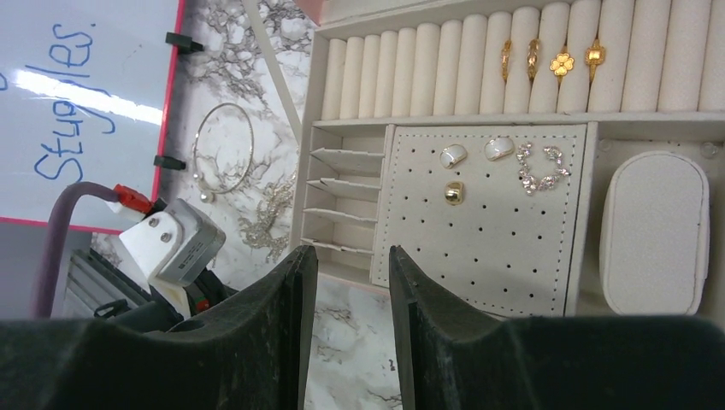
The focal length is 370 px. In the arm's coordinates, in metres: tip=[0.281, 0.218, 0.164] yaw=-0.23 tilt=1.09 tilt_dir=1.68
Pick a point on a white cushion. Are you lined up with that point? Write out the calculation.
White cushion: pixel (653, 231)
Going straight down, the gripper lands at: (425, 252)
Offset right in the picture ≈ 0.102 m
Offset up in the picture ≈ 0.006 m
Picture right, in the arm's axes = (cos(yaw), sin(yaw)) = (cos(-0.23), sin(-0.23)) = (0.974, -0.228)
Picture up, in the arm's axes = (-sin(yaw), cos(yaw)) = (0.228, 0.974)
Move = offset right × picture right + offset up × picture up = 0.102 × (0.974, -0.228) + 0.006 × (0.228, 0.974) = (0.101, -0.017) m
Goal = tip + move = (0.281, 0.218) + (0.101, -0.017) = (0.382, 0.201) m
Distance to move = √(0.101² + (-0.017)²) = 0.102 m
Lined up (within 0.02 m)? 0.102 ≥ 0.02, so no
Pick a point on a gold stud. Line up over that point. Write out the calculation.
Gold stud: pixel (453, 192)
Going straight down, the gripper lands at: (425, 252)
Offset right in the picture ≈ 0.017 m
Offset up in the picture ≈ 0.032 m
Picture right, in the arm's axes = (cos(yaw), sin(yaw)) = (cos(-0.23), sin(-0.23)) = (0.974, -0.228)
Picture up, in the arm's axes = (-sin(yaw), cos(yaw)) = (0.228, 0.974)
Move = offset right × picture right + offset up × picture up = 0.017 × (0.974, -0.228) + 0.032 × (0.228, 0.974) = (0.024, 0.027) m
Goal = tip + move = (0.281, 0.218) + (0.024, 0.027) = (0.305, 0.245) m
Distance to move = √(0.024² + 0.027²) = 0.036 m
Lined up before moving (within 0.02 m)? 0.036 ≥ 0.02, so no
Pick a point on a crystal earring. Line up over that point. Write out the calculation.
Crystal earring: pixel (546, 182)
Going straight down, the gripper lands at: (425, 252)
Offset right in the picture ≈ 0.063 m
Offset up in the picture ≈ 0.032 m
Picture right, in the arm's axes = (cos(yaw), sin(yaw)) = (cos(-0.23), sin(-0.23)) = (0.974, -0.228)
Picture up, in the arm's axes = (-sin(yaw), cos(yaw)) = (0.228, 0.974)
Move = offset right × picture right + offset up × picture up = 0.063 × (0.974, -0.228) + 0.032 × (0.228, 0.974) = (0.069, 0.017) m
Goal = tip + move = (0.281, 0.218) + (0.069, 0.017) = (0.350, 0.235) m
Distance to move = √(0.069² + 0.017²) = 0.071 m
Lined up before moving (within 0.02 m)? 0.071 ≥ 0.02, so no
